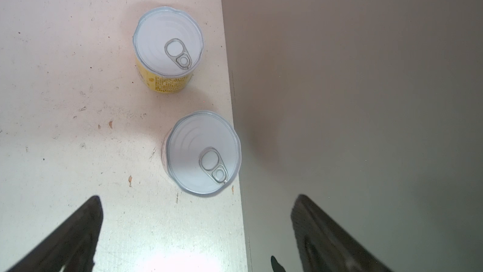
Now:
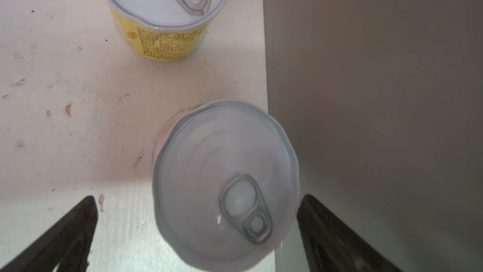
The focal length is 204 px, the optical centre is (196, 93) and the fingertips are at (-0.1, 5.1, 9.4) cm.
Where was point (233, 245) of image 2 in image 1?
[208, 183]
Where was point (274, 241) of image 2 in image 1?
[228, 182]
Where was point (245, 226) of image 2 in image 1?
[213, 175]
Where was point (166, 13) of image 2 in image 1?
[169, 69]
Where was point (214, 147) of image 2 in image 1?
[196, 134]
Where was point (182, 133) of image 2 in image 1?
[178, 128]
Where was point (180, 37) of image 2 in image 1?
[177, 80]
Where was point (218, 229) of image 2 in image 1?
[199, 176]
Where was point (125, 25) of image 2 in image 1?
[149, 75]
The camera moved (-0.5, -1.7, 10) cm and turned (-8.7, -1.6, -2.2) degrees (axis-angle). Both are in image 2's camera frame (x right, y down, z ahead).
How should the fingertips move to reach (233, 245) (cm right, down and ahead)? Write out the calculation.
In image 1: (208, 183)
Lens distortion: small
With the camera's turn undone = (208, 183) rotated by (8.7, 1.6, 2.2) degrees = (210, 149)
Disparity in y = 149 - 245 = -96 px
Pixels from centre = 149 - 93 = 56 px
Depth = (focal length * move down - pixels from centre * move ahead) / disparity = (204 * (-1.7) - 56 * 10) / (-96) = (-346.8 - 560) / (-96) = -906.8 / (-96) = 9.4 cm
Right of the camera ~ 1.7 cm
Down from the camera ~ 6.6 cm
Offset = (right, down, depth) - fingertips = (1.7, 6.6, 9.4) - (-0.1, 5.1, 9.4) = (1.8, 1.5, 0.0) cm
Between the fingers? maybe
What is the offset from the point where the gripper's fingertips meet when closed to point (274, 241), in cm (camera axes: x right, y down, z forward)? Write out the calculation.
In image 1: (228, 182)
Lens distortion: small
With the camera's turn undone = (228, 182) rotated by (8.7, 1.6, 2.2) degrees = (229, 149)
Disparity in y = 149 - 241 = -92 px
Pixels from centre = 149 - 93 = 56 px
Depth = (focal length * move down - pixels from centre * move ahead) / disparity = (204 * (-1.7) - 56 * 10) / (-92) = (-346.8 - 560) / (-92) = -906.8 / (-92) = 9.9 cm
Right of the camera ~ 3.8 cm
Down from the camera ~ 6.7 cm
Offset = (right, down, depth) - fingertips = (3.8, 6.7, 9.9) - (-0.1, 5.1, 9.4) = (3.9, 1.6, 0.5) cm
Between the fingers? maybe
